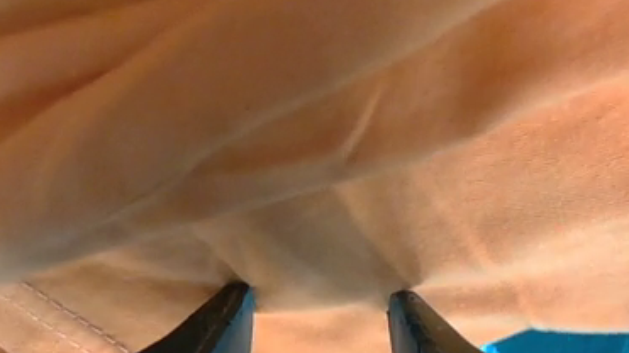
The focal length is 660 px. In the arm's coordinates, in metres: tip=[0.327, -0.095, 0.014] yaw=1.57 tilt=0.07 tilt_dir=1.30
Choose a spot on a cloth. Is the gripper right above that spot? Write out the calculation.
Cloth: at (517, 60)
Going straight down, the gripper lands at: (317, 297)
Offset right in the image ≈ 0.032 m
Offset up in the image ≈ 0.063 m
Image right, in the arm's axes = (cos(yaw), sin(yaw)) = (cos(1.57), sin(1.57)) = (0.001, 1.000)
Image up, in the arm's axes = (-sin(yaw), cos(yaw)) = (-1.000, 0.001)
Move = offset right * image right + offset up * image up = 0.032 * (0.001, 1.000) + 0.063 * (-1.000, 0.001) = (-0.063, 0.032) m
Target = tip + move = (0.327, -0.095) + (-0.063, 0.032) = (0.264, -0.063) m
Length of the move = sqrt((-0.063)^2 + 0.032^2) = 0.071 m
Lined up (within 0.02 m)? 0.071 >= 0.02, so no
